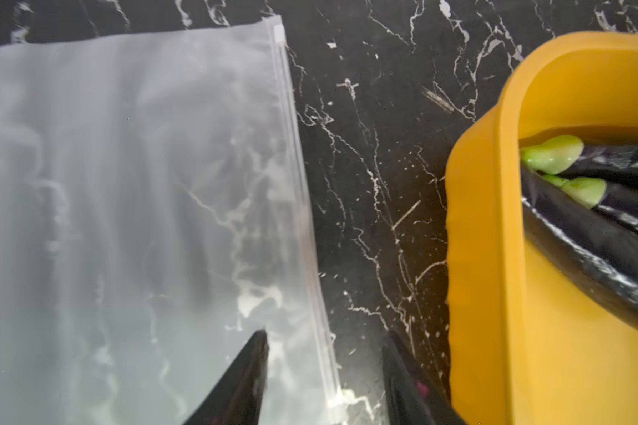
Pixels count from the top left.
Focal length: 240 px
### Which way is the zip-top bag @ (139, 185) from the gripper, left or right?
Left.

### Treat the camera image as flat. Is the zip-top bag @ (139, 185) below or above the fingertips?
Above.

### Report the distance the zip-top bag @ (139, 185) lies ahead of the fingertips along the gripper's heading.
77mm.

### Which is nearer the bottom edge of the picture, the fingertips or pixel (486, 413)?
Pixel (486, 413).

